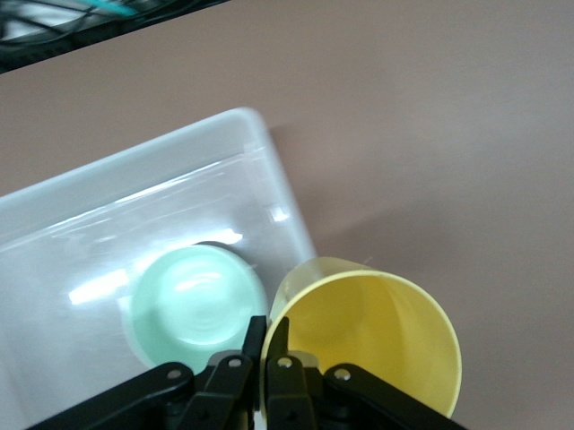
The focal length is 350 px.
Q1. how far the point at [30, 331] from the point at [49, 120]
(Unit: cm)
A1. They're about 21.1 cm apart.

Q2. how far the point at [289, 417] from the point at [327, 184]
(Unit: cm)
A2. They're about 29.3 cm apart.

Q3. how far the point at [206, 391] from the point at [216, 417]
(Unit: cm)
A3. They're about 1.3 cm apart.

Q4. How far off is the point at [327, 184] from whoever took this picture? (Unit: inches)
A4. Somewhere near 14.3 in.

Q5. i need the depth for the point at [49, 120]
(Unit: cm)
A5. Roughly 34.8 cm from the viewpoint.

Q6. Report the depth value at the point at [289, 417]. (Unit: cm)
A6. Maybe 8.5 cm.

